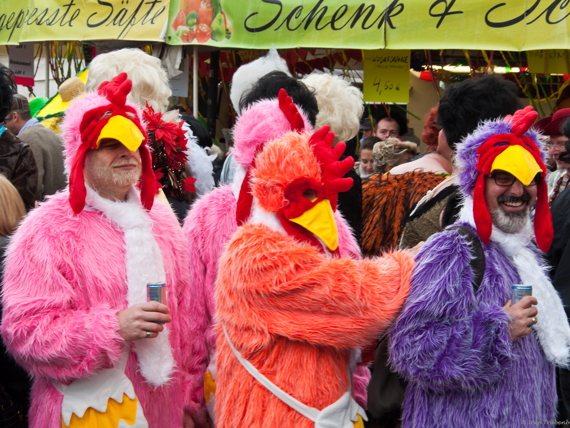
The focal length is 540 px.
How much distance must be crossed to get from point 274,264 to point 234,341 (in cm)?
34

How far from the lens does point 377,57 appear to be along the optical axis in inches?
234

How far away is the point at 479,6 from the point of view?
16.0 ft

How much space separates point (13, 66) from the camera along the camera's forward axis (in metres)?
8.01

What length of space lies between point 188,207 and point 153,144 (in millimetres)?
422

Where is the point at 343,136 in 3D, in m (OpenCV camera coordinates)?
(0.36, -0.48, 3.35)

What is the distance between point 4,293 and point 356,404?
1372 mm

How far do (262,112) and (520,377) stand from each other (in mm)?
1461

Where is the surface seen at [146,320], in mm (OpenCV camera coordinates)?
(-498, 381, 1953)

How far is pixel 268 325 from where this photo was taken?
1851mm

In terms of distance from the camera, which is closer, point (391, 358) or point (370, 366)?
point (391, 358)

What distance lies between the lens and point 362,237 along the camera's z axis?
3129mm

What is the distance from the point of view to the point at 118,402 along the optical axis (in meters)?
2.03

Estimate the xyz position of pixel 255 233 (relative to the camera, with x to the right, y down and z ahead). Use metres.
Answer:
(-0.10, 0.07, 1.90)

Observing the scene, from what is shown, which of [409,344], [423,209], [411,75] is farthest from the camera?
[411,75]

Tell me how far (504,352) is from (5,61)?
12.6 meters

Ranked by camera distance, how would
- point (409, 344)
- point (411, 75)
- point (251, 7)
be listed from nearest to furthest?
point (409, 344)
point (251, 7)
point (411, 75)

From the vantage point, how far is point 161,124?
125 inches

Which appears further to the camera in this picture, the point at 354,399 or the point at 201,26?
the point at 201,26

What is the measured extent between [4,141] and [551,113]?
237 inches

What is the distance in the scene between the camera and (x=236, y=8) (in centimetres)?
570

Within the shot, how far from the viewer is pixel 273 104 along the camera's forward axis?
2.41 m

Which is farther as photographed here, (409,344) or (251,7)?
(251,7)
